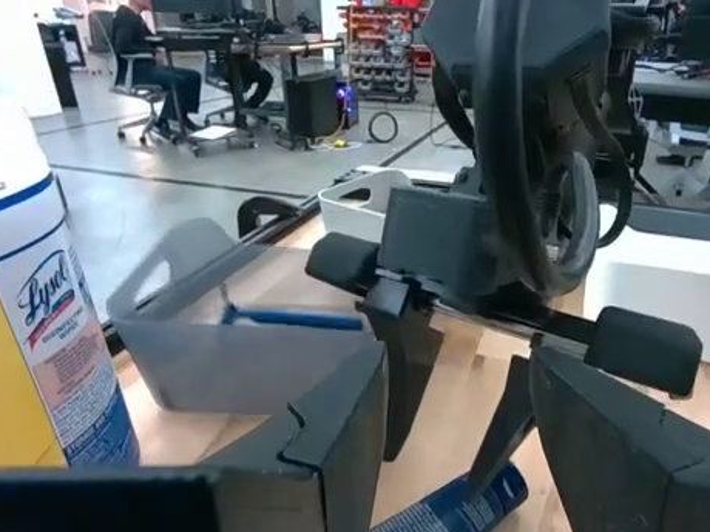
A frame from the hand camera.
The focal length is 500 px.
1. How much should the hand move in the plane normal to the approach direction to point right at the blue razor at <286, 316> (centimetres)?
9.8 centimetres to the left, then 8.5 centimetres down
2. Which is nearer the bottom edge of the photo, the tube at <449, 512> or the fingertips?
the tube at <449, 512>
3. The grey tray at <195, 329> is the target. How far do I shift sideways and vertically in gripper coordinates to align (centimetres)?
14.9 centimetres to the left, then 8.2 centimetres down
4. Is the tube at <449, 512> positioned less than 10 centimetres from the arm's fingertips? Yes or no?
no
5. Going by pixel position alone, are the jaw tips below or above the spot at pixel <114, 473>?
above
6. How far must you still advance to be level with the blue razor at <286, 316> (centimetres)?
21.3 centimetres
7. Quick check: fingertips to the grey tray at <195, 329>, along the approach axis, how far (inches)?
7.4 inches
